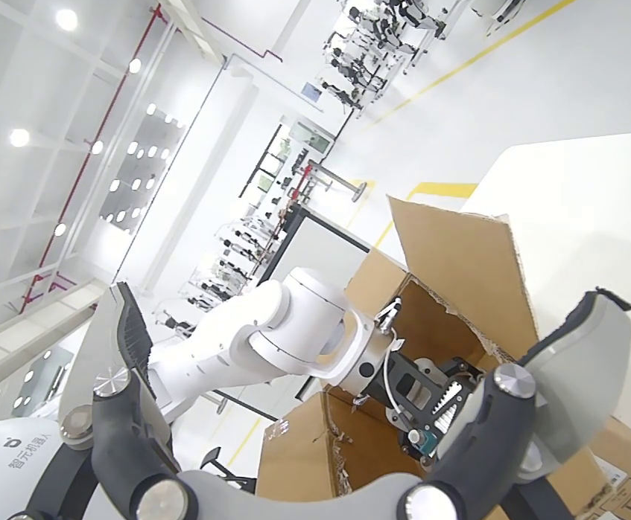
Now find how far the spot at pixel 241,18 is from the spot at pixel 246,144. Answer in m. Round it. Return JSON. Answer: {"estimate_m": 1.6}
The spot at pixel 1,116 and the spot at pixel 204,123: distance (m)? Round it. Return JSON. Answer: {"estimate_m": 2.3}
Tell me the distance from the viewpoint to the spot at pixel 1,116. Answer in m. Round it. Return JSON. Answer: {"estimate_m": 2.9}
camera to the spot at pixel 204,123 distance pls
Answer in m. Round it. Return JSON. Answer: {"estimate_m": 4.8}
Can you measure the spot at pixel 120,92 to the spot at pixel 28,164 (m)? Round it. Return JSON. Answer: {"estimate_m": 1.4}
Compare the depth of the spot at pixel 13,61 and the spot at pixel 120,92; which is closer to the camera? Return JSON. Answer: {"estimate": "spot at pixel 13,61"}
Let me know the depth of the spot at pixel 246,144. Answer in m. Round it. Return JSON. Answer: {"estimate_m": 4.9}
